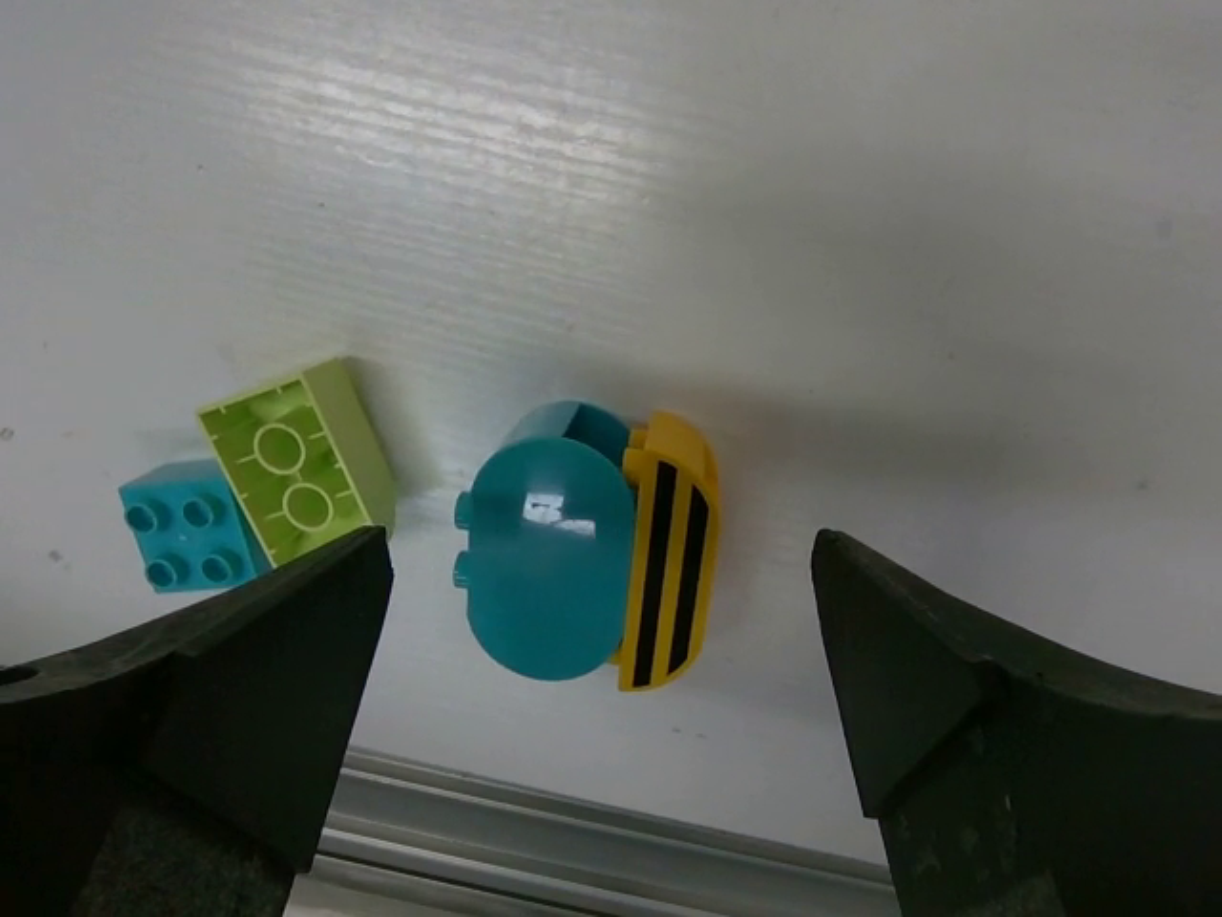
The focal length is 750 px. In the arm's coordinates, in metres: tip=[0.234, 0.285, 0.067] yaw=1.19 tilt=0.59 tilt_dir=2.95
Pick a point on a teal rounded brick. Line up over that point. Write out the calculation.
Teal rounded brick: at (545, 574)
Going straight down, the gripper lands at: (613, 514)
Gap right in the picture ≈ -0.016 m
Gap up in the picture ≈ -0.016 m
Picture right, in the arm's axes = (cos(yaw), sin(yaw)) = (cos(1.19), sin(1.19)) = (0.372, 0.928)
Picture up, in the arm's axes = (-sin(yaw), cos(yaw)) = (-0.928, 0.372)
Move = gap right * picture right + gap up * picture up = -0.016 * (0.372, 0.928) + (-0.016) * (-0.928, 0.372) = (0.009, -0.021) m
Goal = tip + move = (0.234, 0.285) + (0.009, -0.021) = (0.243, 0.264) m
Distance to move = sqrt(0.009^2 + (-0.021)^2) = 0.023 m
Lined up before moving (within 0.02 m)? 0.023 >= 0.02, so no
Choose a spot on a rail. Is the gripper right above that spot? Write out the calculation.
Rail: at (497, 803)
Going straight down, the gripper lands at: (613, 514)
Gap right in the picture ≈ -0.044 m
Gap up in the picture ≈ -0.118 m
Picture right, in the arm's axes = (cos(yaw), sin(yaw)) = (cos(1.19), sin(1.19)) = (0.372, 0.928)
Picture up, in the arm's axes = (-sin(yaw), cos(yaw)) = (-0.928, 0.372)
Move = gap right * picture right + gap up * picture up = -0.044 * (0.372, 0.928) + (-0.118) * (-0.928, 0.372) = (0.093, -0.085) m
Goal = tip + move = (0.234, 0.285) + (0.093, -0.085) = (0.327, 0.200) m
Distance to move = sqrt(0.093^2 + (-0.085)^2) = 0.126 m
Lined up (within 0.02 m)? 0.126 >= 0.02, so no
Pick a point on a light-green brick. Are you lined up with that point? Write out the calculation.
Light-green brick: at (296, 459)
Going straight down, the gripper lands at: (613, 514)
Gap right in the picture ≈ -0.079 m
Gap up in the picture ≈ 0.007 m
Picture right, in the arm's axes = (cos(yaw), sin(yaw)) = (cos(1.19), sin(1.19)) = (0.372, 0.928)
Picture up, in the arm's axes = (-sin(yaw), cos(yaw)) = (-0.928, 0.372)
Move = gap right * picture right + gap up * picture up = -0.079 * (0.372, 0.928) + 0.007 * (-0.928, 0.372) = (-0.036, -0.071) m
Goal = tip + move = (0.234, 0.285) + (-0.036, -0.071) = (0.198, 0.214) m
Distance to move = sqrt((-0.036)^2 + (-0.071)^2) = 0.080 m
Lined up (within 0.02 m)? 0.080 >= 0.02, so no
